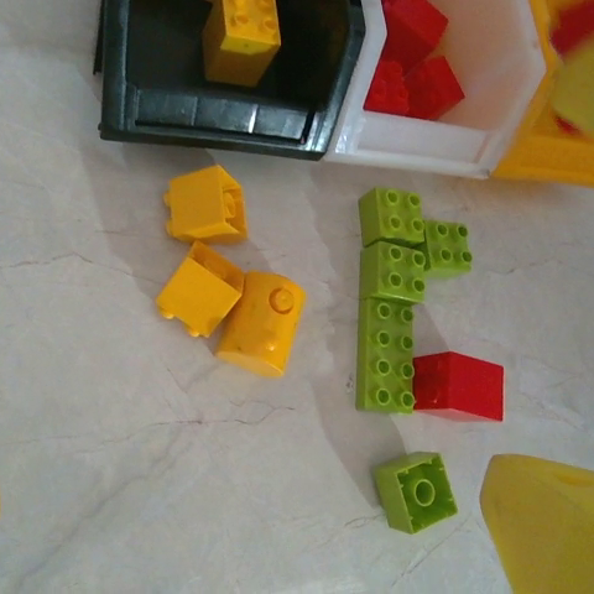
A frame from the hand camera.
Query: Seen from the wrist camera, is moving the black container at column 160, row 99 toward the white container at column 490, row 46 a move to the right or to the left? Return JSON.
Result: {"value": "right"}
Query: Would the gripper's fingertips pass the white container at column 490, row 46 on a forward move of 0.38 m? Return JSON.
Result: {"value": true}
